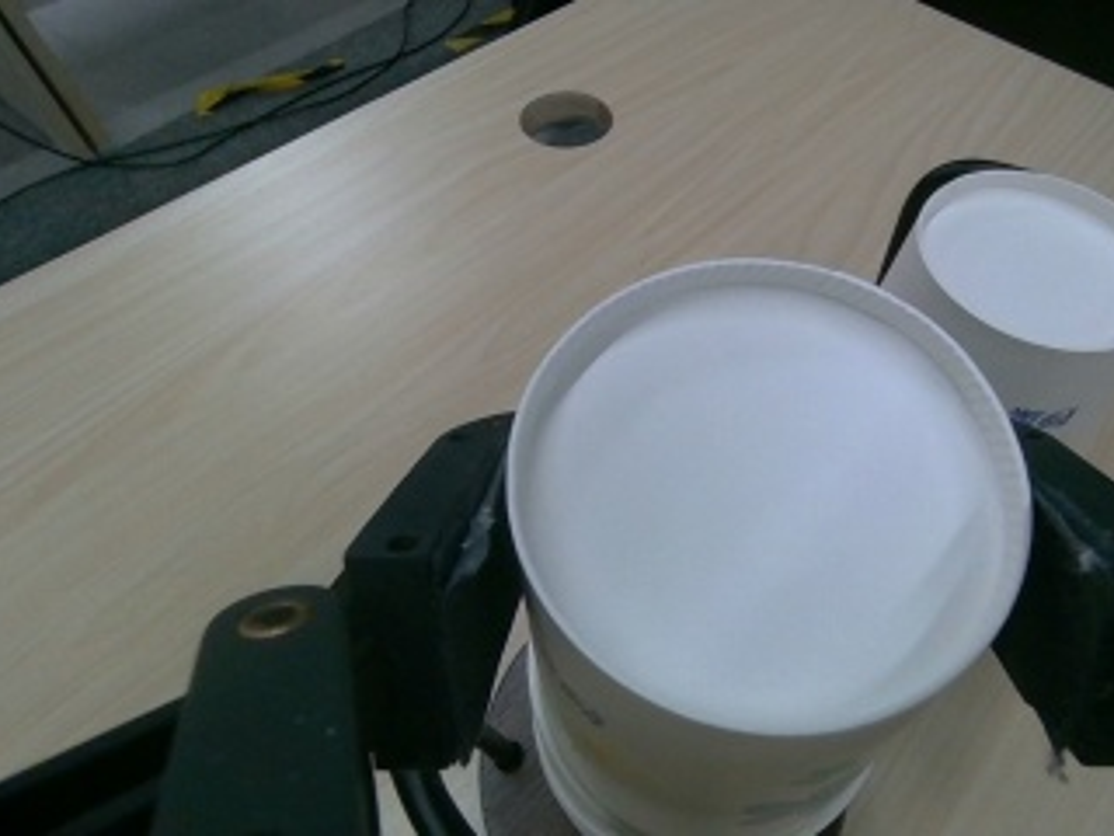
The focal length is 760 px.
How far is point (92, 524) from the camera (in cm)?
26.4
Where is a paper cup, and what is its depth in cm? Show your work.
Pixel: (771, 482)
Edge pixels: (520, 548), (1025, 548)
Size in pixels = 1025 − 520 = 505 px
Actual size ≈ 5.1 cm
Depth = focal length × actual size / size in pixels = 760 × 5.1 / 505 = 7.7 cm
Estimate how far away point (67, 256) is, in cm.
33.3
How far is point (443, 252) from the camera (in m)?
0.344
